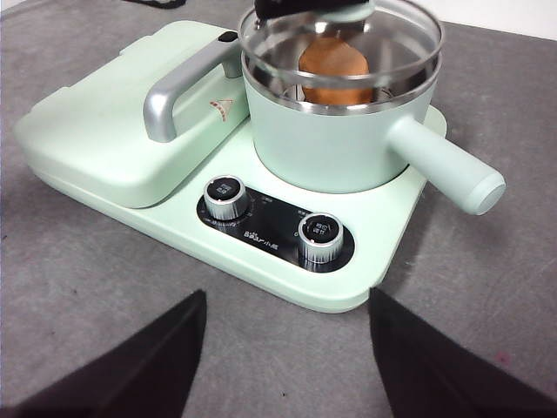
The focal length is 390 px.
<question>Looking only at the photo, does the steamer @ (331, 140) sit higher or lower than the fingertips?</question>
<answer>The steamer @ (331, 140) is higher in the photo.</answer>
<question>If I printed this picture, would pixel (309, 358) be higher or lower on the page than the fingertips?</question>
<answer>Pixel (309, 358) is lower in the picture.</answer>
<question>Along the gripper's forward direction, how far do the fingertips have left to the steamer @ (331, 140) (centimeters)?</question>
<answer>Measured along the approach axis, the fingertips are short of the steamer @ (331, 140) by 18.1 cm.</answer>
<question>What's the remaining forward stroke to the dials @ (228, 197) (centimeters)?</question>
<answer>Moving straight along its axis, the tool tip reaches the level of the dials @ (228, 197) after 18.4 cm.</answer>
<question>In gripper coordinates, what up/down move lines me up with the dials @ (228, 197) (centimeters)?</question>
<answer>The TCP, moving up or down in the tool frame to center on the dials @ (228, 197), needs to go 3.1 cm down.</answer>
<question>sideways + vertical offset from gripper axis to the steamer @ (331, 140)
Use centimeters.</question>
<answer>The end effector points straight at the steamer @ (331, 140) after shifting 3.3 cm right and 1.4 cm up.</answer>
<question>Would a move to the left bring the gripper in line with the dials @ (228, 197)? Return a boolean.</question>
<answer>true</answer>
